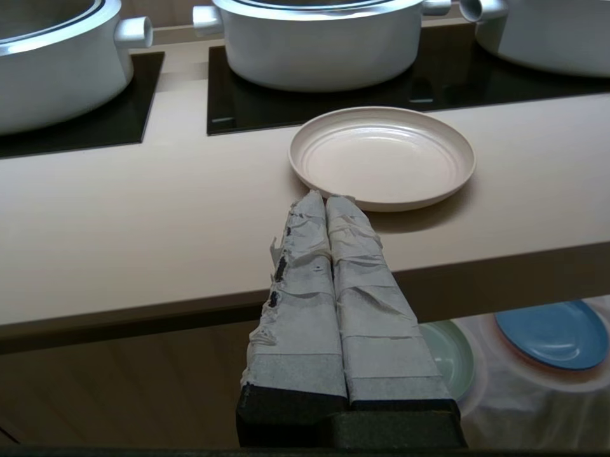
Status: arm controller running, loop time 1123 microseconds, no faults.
> Report the depth value at the cream-beige plate at column 382, row 156. I need it in centimetres. A rough figure will do.
47 cm
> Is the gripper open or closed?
The gripper is closed.
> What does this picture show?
It shows a robot gripper with taped fingers in front of a light countertop that holds a plate and several large silver pots.
> Give me the range from the camera to the spot at column 217, row 30. I need it in centimetres. A rough figure will do.
63 cm
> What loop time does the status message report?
The reported loop time is 1123 microseconds.
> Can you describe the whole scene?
Three silver pots with round handles sit on black panels along the back of a pale countertop, with a cream plate in front of them. A gripper with fingers wrapped in worn, pale tape reaches in from the bottom of the view. Below the counter's edge at the lower right, a blue plate and a pale green one rest on a light surface.
